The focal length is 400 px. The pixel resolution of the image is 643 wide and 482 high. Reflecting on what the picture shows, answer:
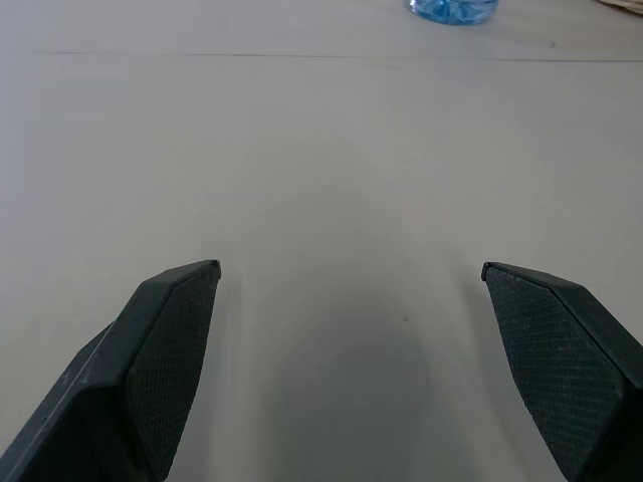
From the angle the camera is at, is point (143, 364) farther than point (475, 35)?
No

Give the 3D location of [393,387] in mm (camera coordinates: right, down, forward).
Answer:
(19, 38, 104)

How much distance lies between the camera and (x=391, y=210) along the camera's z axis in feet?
0.493

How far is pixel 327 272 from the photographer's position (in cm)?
12.8

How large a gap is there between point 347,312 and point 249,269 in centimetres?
3.4

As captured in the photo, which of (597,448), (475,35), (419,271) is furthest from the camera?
(475,35)

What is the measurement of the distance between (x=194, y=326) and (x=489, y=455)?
2.95 inches

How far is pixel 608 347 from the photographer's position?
0.062 meters

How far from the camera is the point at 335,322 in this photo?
0.117 meters

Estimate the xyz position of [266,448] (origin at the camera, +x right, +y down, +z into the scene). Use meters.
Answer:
(-0.012, 0.048, 0.092)

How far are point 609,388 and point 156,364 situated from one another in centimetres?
7.1

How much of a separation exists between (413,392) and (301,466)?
34 millimetres

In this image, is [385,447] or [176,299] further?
[385,447]

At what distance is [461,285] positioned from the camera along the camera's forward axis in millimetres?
129

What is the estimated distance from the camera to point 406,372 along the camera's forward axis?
10.7cm

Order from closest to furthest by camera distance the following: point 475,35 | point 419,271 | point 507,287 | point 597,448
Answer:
point 597,448, point 507,287, point 419,271, point 475,35

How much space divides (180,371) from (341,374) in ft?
0.151

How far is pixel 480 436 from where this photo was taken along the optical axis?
3.80 inches

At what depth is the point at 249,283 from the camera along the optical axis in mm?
123

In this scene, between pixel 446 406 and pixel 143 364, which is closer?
pixel 143 364

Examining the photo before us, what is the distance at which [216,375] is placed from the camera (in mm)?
104

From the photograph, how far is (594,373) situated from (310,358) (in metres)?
0.066

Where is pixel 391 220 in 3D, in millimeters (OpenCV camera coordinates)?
(26, -8, 147)
